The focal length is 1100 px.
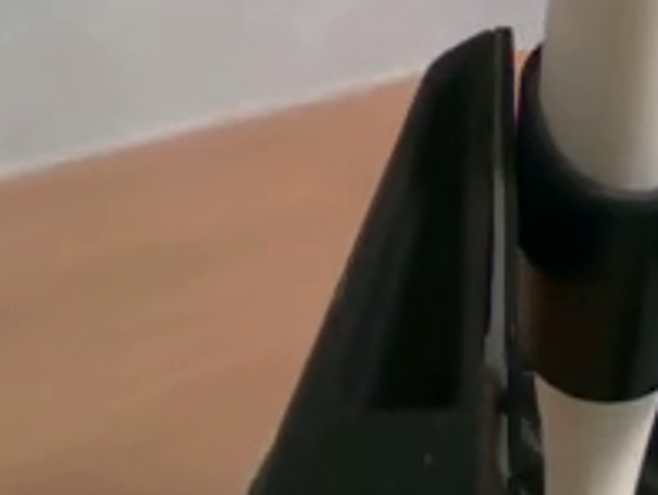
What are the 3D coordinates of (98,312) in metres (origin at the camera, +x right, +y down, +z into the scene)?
(-0.107, 0.029, 0.553)

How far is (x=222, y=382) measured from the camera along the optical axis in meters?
0.516

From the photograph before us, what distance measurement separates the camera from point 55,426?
494mm

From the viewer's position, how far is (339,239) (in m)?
0.618

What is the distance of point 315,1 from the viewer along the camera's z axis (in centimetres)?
72.6

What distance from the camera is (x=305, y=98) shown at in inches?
29.56

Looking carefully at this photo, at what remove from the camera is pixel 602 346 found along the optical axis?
11.2 cm

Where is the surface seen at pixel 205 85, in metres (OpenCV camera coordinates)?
(-0.078, -0.106, 0.720)

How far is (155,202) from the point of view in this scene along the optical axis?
2.061 ft

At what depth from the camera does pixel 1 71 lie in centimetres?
64.3

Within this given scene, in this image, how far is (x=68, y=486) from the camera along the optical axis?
46.9 cm
